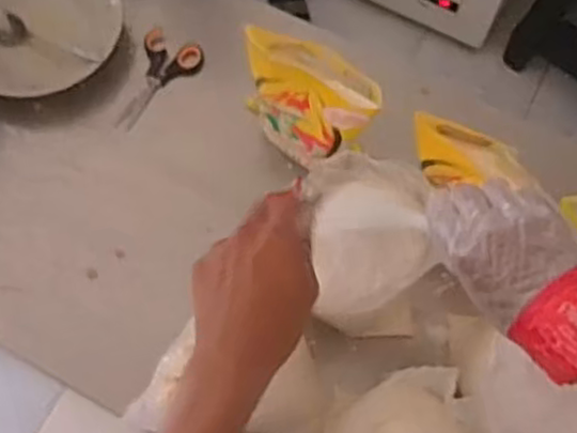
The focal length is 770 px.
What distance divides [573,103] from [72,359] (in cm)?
139.6

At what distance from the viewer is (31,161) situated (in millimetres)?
843

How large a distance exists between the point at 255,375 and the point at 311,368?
0.737 feet

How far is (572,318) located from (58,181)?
0.560 metres

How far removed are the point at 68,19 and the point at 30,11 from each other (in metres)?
0.046

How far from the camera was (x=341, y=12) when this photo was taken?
1.916 metres

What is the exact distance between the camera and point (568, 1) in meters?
1.612

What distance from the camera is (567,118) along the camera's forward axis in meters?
1.803

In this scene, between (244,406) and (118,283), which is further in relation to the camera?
(118,283)

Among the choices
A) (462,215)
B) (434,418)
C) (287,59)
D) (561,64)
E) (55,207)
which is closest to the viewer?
(462,215)

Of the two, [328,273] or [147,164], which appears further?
[147,164]

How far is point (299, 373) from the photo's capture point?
707 mm

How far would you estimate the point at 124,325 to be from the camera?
0.780 meters

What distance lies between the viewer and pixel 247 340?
1.628ft

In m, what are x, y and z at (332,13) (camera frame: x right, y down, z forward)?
(0.111, -0.509, 1.920)

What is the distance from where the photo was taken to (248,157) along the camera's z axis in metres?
0.870

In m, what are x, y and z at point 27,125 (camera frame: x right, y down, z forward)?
(-0.290, -0.101, 0.856)

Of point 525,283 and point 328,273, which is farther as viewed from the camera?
point 328,273

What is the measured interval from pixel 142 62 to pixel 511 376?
0.539m

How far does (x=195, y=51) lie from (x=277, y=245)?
0.445 meters

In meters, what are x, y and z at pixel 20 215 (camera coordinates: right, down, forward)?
(-0.287, -0.001, 0.827)

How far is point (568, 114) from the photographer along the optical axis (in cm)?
180.0

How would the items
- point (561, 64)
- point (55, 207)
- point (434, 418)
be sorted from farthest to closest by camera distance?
point (561, 64) > point (55, 207) > point (434, 418)
